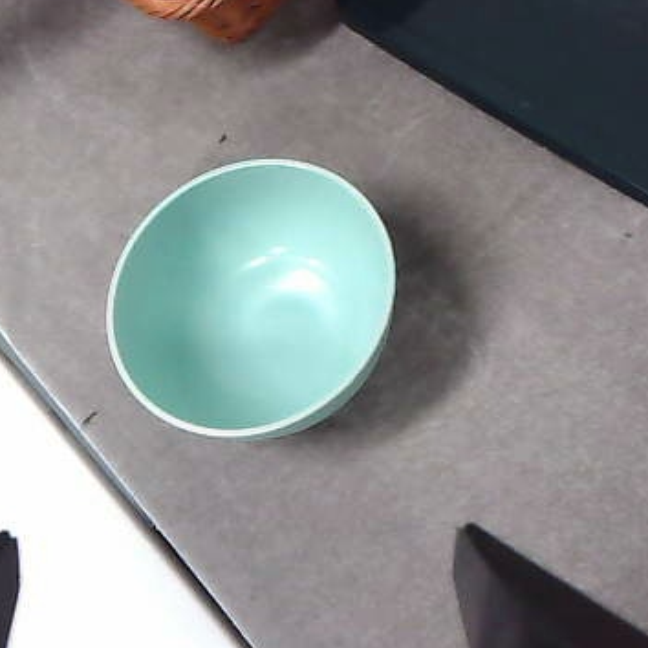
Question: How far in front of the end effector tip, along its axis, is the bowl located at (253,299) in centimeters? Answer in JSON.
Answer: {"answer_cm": 25.9}

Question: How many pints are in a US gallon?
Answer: Eight pints

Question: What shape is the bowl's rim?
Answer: The rim is round.

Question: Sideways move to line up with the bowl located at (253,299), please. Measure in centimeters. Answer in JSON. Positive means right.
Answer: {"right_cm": 0.8}

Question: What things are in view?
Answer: Mint-green bowl, grey countertop, part of an orange-brown object, dark flat surface, dark gripper fingers

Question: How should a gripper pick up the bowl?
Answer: Pinch its rim gently

